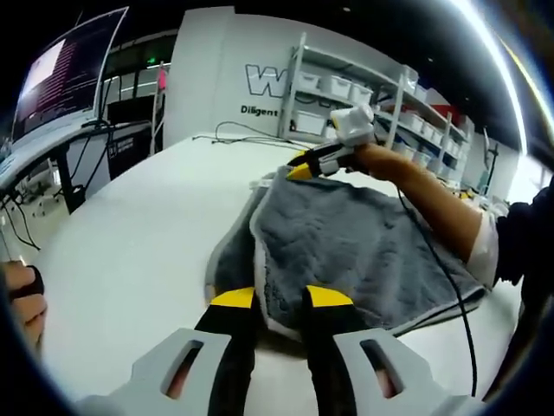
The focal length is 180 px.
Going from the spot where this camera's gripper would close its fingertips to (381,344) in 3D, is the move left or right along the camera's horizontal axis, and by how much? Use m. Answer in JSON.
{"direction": "right", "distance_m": 0.043}

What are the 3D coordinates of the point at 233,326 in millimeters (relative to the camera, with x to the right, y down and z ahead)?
(-22, 54, 70)

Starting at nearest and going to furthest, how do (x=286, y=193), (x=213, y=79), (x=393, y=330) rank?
1. (x=393, y=330)
2. (x=286, y=193)
3. (x=213, y=79)

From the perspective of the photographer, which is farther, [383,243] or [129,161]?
[129,161]

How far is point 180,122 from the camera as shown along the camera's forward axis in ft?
6.82

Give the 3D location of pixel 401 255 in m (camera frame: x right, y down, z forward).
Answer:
(0.139, 0.054, 0.173)

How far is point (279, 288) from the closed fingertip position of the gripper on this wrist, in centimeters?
1.0

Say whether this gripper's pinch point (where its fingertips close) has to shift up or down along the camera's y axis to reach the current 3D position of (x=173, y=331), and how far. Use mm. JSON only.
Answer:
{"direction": "down", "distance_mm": 35}

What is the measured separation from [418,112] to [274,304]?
4050 mm

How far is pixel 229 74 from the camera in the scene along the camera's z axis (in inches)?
79.24

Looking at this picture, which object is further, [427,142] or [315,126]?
[427,142]

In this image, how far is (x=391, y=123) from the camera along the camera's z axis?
6.748 ft

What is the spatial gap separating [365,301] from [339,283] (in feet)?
0.09

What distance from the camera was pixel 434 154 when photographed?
273.9cm

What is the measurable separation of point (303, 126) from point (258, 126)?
689 millimetres

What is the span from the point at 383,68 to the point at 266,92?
218.5 cm

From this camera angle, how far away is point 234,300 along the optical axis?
9.3cm

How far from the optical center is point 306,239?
0.18 metres

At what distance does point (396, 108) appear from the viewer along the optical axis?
1.94 m

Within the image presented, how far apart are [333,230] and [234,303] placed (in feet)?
0.49

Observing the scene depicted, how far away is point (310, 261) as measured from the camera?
0.517ft

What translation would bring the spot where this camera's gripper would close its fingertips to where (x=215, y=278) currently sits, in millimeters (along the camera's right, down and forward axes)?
(-49, 6, 8)

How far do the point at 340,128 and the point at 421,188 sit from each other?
0.603 feet

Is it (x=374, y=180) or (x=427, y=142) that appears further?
(x=427, y=142)

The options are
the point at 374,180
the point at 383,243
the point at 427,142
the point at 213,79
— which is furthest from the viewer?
the point at 427,142

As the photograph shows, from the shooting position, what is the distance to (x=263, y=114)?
7.919 feet

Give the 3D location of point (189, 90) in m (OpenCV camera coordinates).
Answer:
(-1.232, -1.584, 1.886)
